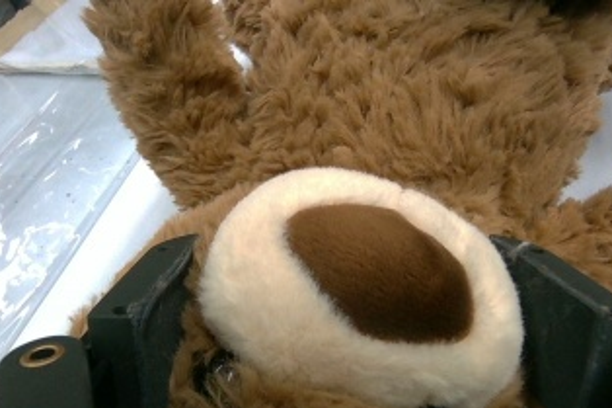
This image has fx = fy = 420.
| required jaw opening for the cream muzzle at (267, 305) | 6 cm |
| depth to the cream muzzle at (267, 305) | 8 cm |
